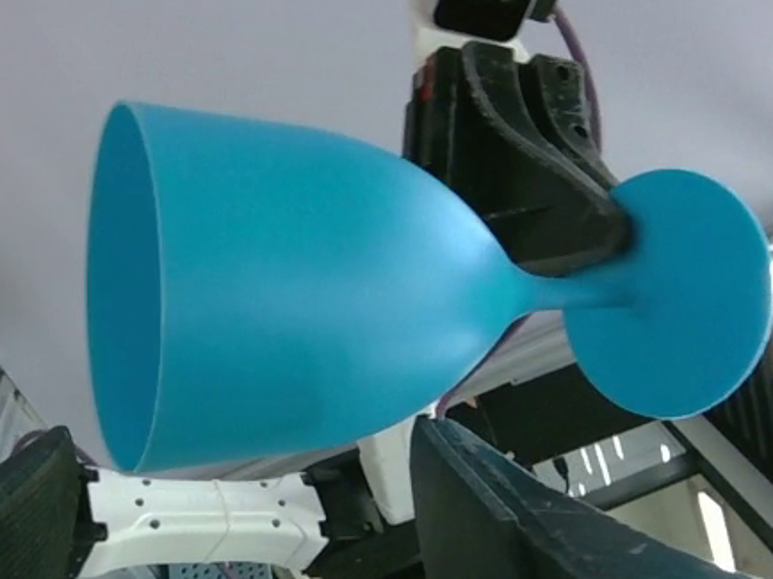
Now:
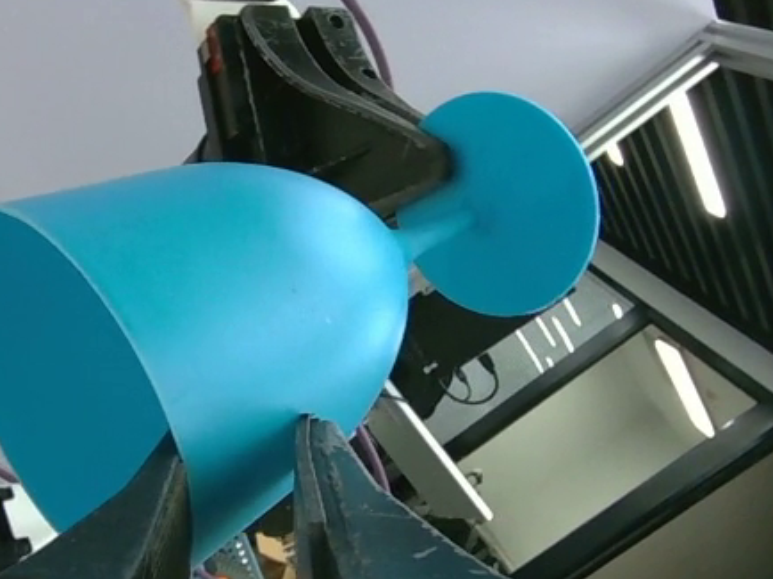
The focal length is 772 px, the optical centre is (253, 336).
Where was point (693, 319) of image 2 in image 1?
[746, 481]
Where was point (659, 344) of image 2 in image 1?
[703, 497]
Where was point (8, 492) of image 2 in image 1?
[92, 474]
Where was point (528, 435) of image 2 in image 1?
hidden
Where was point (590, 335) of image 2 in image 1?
[631, 472]
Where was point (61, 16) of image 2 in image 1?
[242, 36]
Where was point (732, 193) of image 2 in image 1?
out of view
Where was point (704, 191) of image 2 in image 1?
out of view
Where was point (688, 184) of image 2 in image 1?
out of view
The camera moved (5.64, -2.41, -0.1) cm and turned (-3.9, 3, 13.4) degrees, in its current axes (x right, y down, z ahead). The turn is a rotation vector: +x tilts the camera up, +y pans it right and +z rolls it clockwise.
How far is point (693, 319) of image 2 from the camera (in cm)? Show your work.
In image 1: (746, 481)
Lens distortion: small
With the camera's turn undone = (746, 481) rotated by (3.9, -3, -13.4) degrees = (702, 315)
Shift in x = 702 - 693 = 9 px, too small to triangulate
Estimated depth: about 423.0 cm
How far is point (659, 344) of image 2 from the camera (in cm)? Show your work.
In image 1: (703, 497)
Lens distortion: small
With the camera's turn undone = (703, 497) rotated by (3.9, -3, -13.4) degrees = (666, 340)
Shift in x = 666 - 659 = 7 px, too small to triangulate
Estimated depth: about 455.1 cm
